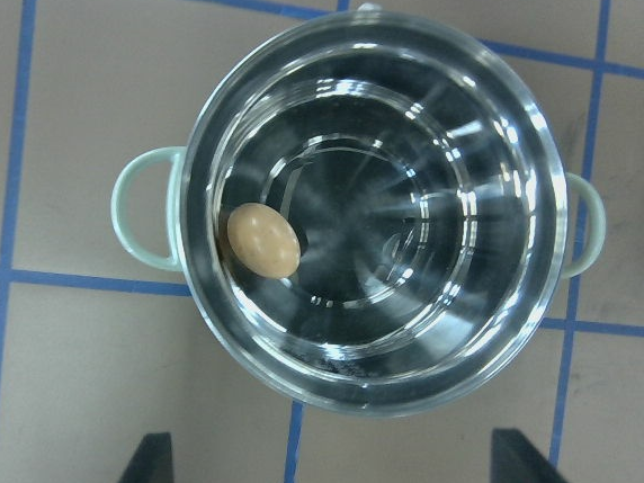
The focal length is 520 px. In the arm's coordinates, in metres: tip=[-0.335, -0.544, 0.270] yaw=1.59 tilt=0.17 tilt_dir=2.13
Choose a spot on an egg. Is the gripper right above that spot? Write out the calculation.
Egg: at (262, 239)
Going straight down, the gripper lands at: (269, 347)
Error right in the image ≈ 0.000 m
Error up in the image ≈ 0.065 m
Image right, in the arm's axes = (cos(yaw), sin(yaw)) = (cos(1.59), sin(1.59)) = (-0.019, 1.000)
Image up, in the arm's axes = (-sin(yaw), cos(yaw)) = (-1.000, -0.019)
Move = error right × image right + error up × image up = 0.000 × (-0.019, 1.000) + 0.065 × (-1.000, -0.019) = (-0.065, -0.001) m
Goal = tip + move = (-0.335, -0.544) + (-0.065, -0.001) = (-0.400, -0.545) m
Distance to move = √((-0.065)² + (-0.001)²) = 0.065 m
Lined up (within 0.02 m)? 0.065 ≥ 0.02, so no
